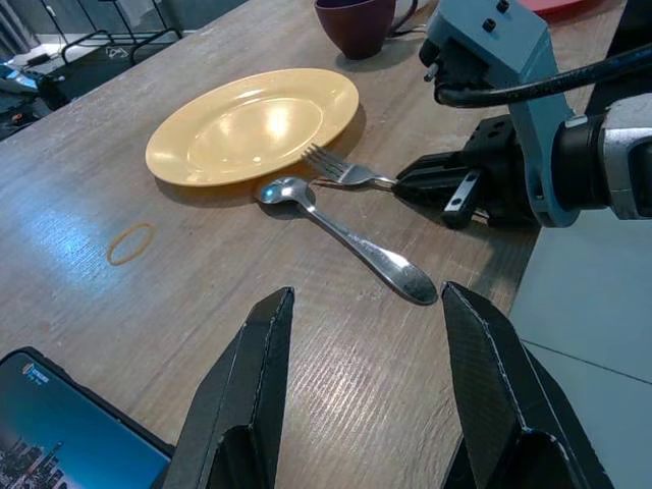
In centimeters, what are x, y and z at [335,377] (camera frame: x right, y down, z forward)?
(0.3, 6.9, 21.2)

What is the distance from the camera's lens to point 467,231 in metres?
0.265

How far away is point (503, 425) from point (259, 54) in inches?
24.08

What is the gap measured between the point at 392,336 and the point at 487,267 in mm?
72

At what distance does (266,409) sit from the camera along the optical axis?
7.2cm

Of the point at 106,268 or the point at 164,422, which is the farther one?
the point at 106,268

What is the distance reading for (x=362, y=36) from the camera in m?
0.472

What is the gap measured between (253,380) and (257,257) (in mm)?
219

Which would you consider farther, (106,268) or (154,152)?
(154,152)

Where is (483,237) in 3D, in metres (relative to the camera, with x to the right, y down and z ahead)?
(0.096, -0.003, 0.259)

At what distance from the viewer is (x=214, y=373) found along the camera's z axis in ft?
0.245

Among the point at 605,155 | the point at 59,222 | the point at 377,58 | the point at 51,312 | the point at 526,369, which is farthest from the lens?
the point at 377,58

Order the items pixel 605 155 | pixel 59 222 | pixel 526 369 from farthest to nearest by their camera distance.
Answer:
pixel 59 222 > pixel 605 155 > pixel 526 369

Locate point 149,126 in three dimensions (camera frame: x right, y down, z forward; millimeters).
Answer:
(-214, -137, 489)

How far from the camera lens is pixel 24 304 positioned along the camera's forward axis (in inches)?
11.99

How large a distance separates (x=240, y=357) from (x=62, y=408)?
20.1 cm

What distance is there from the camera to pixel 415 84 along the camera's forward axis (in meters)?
0.423

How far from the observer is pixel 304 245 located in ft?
0.941

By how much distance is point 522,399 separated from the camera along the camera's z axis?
0.068 metres

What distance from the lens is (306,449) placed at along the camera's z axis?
18.8 centimetres

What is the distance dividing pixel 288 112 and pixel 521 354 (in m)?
0.384

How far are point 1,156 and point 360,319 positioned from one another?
21.27 inches

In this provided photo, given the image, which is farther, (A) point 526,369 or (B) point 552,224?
(B) point 552,224
